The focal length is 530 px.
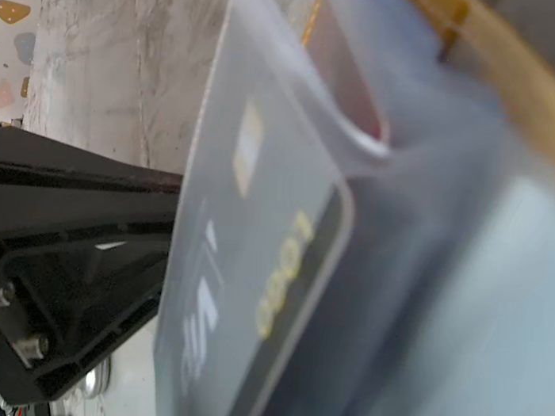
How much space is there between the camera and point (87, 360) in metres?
0.153

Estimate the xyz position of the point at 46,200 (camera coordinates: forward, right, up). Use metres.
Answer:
(0.127, -0.059, 0.001)

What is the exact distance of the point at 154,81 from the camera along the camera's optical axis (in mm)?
224

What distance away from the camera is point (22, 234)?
12.2 cm

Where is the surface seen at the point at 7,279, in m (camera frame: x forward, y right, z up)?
(0.129, -0.070, -0.018)

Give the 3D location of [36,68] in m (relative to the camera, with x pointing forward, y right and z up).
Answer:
(0.487, -0.240, 0.130)

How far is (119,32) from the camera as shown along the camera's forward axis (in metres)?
0.270

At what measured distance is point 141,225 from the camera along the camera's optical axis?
135 mm

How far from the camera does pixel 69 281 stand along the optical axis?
15.0cm

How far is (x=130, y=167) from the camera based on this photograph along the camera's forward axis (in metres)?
0.145

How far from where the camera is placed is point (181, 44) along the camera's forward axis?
0.203 m

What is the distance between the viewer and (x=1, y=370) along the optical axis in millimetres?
141
